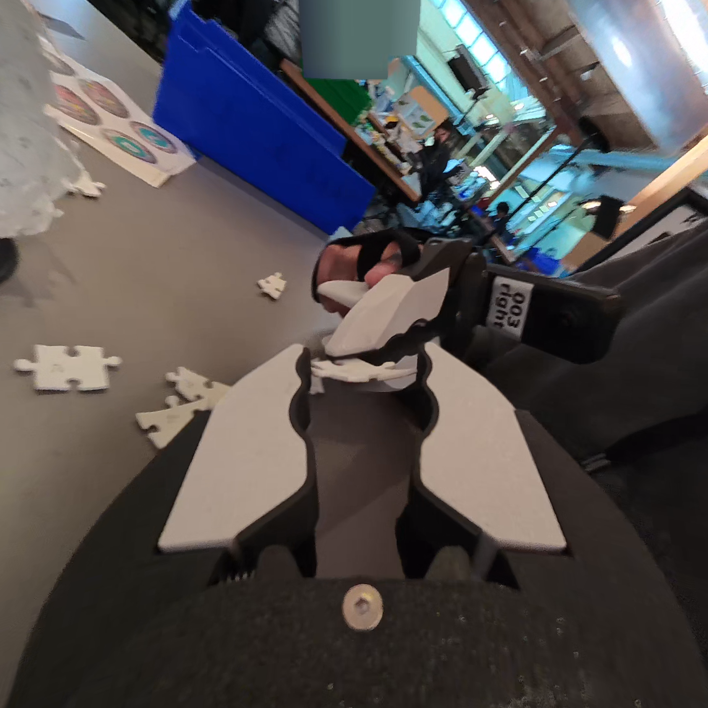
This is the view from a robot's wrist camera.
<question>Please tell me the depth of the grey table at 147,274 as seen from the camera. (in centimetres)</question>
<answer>About 25.8 cm.</answer>
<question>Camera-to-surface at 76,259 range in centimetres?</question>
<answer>About 22.7 cm.</answer>
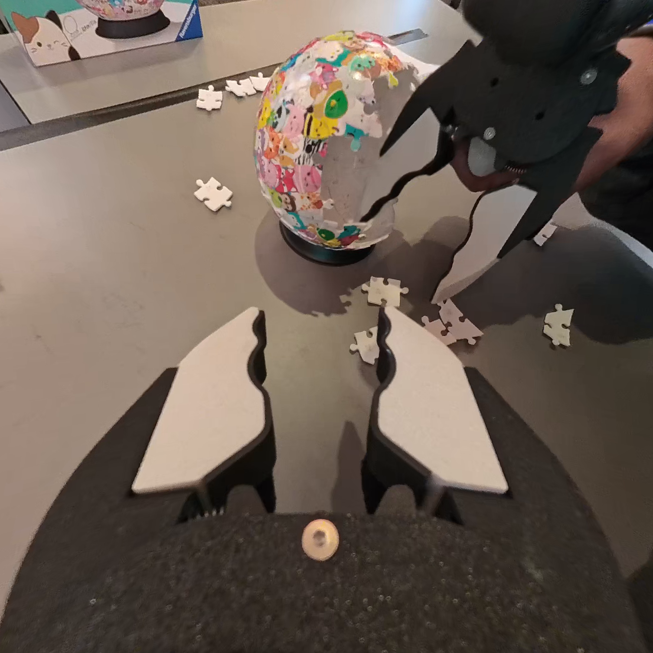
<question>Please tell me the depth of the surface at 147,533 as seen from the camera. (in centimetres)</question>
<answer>About 5.2 cm.</answer>
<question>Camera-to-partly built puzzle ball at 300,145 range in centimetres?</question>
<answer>About 16.6 cm.</answer>
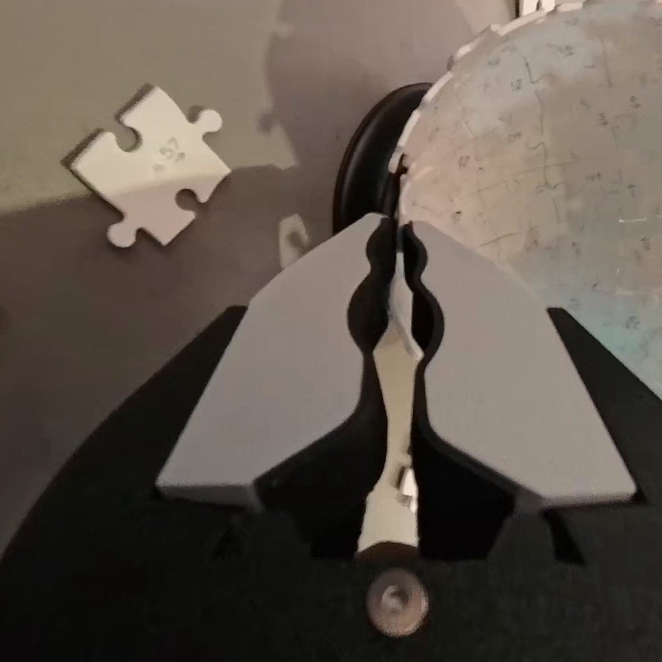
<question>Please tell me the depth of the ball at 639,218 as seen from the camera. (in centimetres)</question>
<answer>About 10.5 cm.</answer>
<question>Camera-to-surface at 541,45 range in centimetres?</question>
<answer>About 11.1 cm.</answer>
